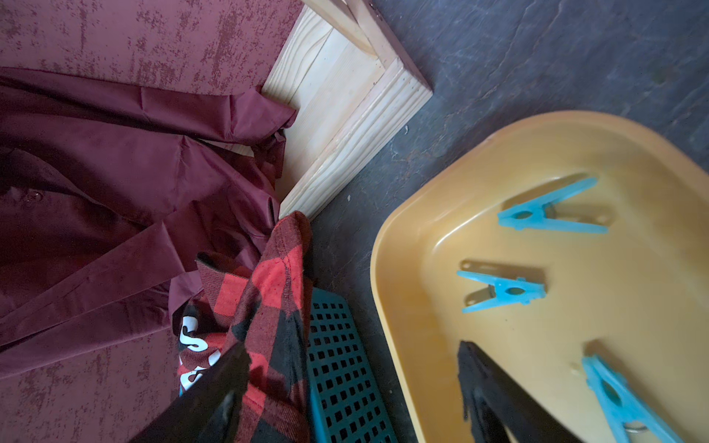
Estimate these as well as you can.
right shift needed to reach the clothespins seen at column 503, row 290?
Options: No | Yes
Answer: Yes
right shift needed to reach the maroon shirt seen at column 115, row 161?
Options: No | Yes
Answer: No
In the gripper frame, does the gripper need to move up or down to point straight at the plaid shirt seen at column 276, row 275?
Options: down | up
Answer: down
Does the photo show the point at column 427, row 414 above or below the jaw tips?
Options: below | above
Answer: below
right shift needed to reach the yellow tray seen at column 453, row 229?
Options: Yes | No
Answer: Yes
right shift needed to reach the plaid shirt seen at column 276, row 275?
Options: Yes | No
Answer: No
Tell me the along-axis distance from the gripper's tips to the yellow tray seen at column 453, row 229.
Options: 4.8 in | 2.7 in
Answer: 4.8 in
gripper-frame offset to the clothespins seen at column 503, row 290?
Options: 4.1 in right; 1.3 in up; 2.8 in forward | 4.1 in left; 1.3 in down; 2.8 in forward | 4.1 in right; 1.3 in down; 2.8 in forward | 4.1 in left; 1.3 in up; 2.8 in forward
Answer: 4.1 in right; 1.3 in down; 2.8 in forward
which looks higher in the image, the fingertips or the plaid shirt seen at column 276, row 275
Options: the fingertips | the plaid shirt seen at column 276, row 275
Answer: the plaid shirt seen at column 276, row 275
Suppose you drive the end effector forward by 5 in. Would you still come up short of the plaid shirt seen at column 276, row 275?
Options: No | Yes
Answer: No
